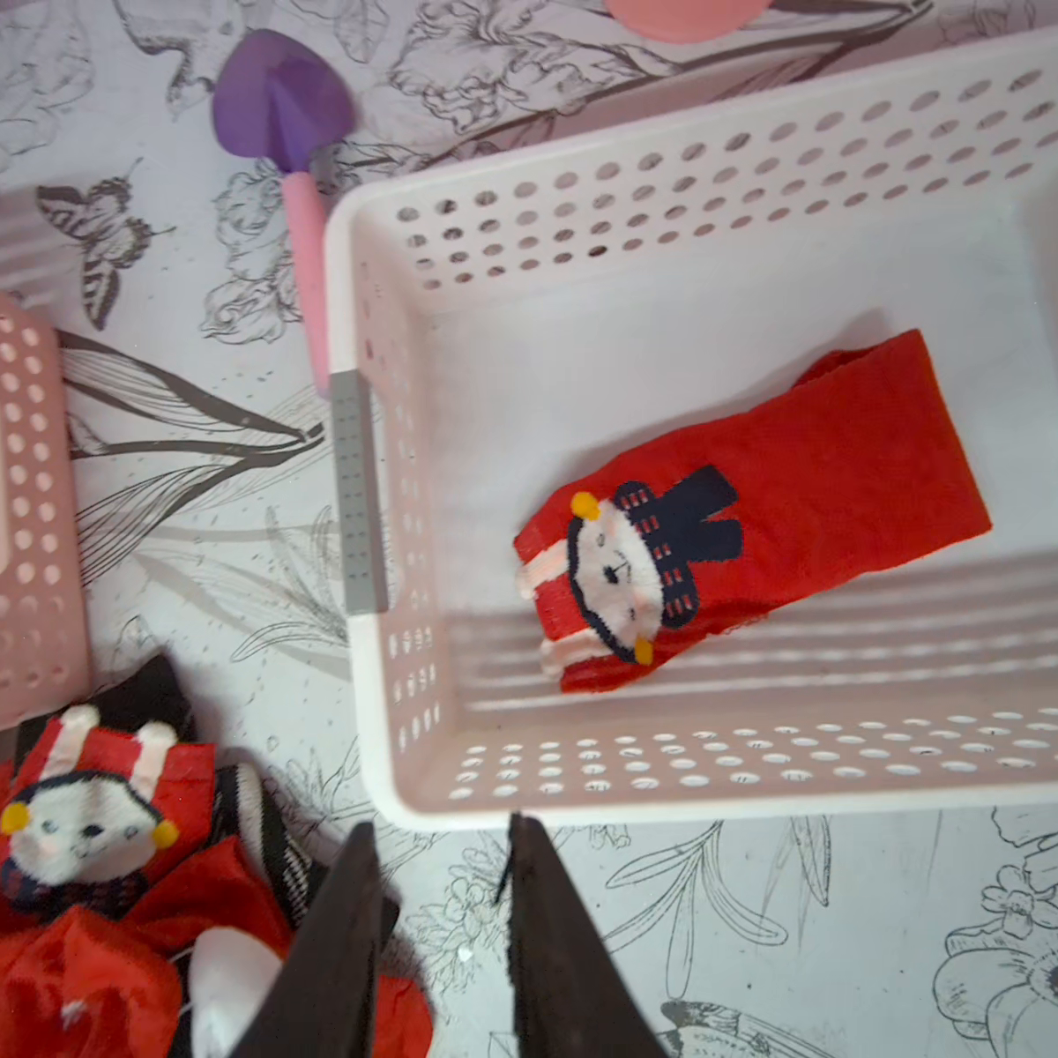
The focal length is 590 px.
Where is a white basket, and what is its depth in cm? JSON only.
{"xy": [578, 295], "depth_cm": 27.9}
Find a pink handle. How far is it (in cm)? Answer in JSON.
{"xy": [302, 204], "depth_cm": 28.5}
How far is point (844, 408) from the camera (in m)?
0.23
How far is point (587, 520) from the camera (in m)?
0.24
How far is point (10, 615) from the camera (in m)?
0.26
